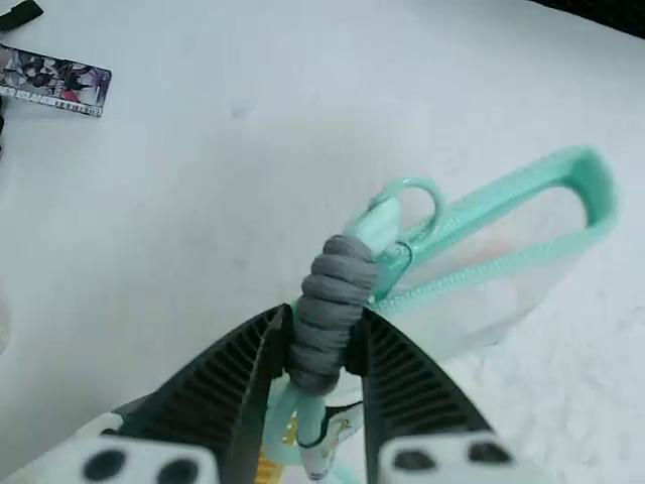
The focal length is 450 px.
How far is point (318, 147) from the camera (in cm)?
37.9
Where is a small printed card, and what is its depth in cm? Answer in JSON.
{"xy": [55, 76], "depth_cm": 40.8}
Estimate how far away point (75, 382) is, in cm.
34.9
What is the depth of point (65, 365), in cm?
35.4
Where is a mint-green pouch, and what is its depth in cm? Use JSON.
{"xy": [489, 237], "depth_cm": 33.8}
